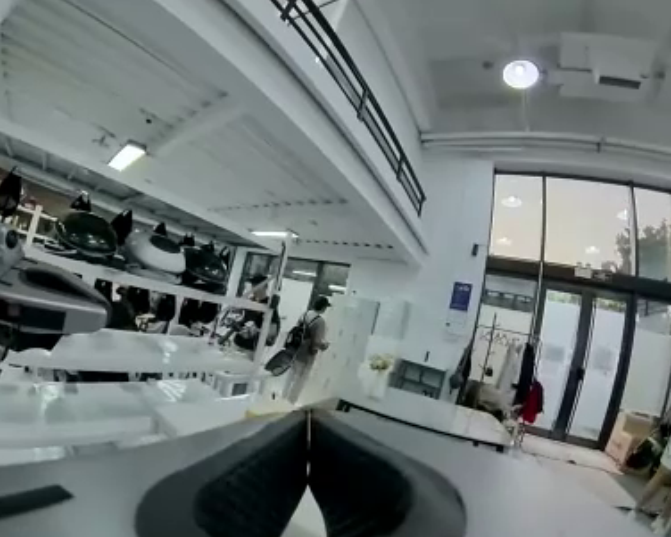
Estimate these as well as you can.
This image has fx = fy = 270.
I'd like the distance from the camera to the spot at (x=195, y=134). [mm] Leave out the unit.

1916

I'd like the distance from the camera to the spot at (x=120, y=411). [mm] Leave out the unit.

1121

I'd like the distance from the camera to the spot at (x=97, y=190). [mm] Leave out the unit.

1174

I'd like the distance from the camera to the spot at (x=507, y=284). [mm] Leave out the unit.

3944

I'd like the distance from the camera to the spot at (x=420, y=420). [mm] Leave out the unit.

1366

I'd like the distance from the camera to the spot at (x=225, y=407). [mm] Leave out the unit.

460

